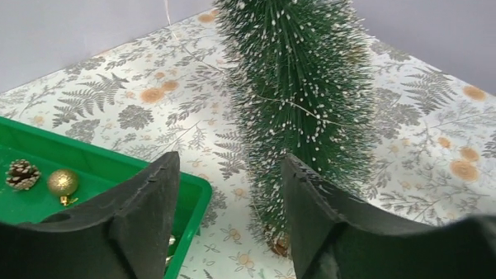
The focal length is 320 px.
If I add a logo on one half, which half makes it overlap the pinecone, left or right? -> Left
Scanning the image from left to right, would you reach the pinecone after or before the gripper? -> Before
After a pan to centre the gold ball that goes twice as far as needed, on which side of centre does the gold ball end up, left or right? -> Right
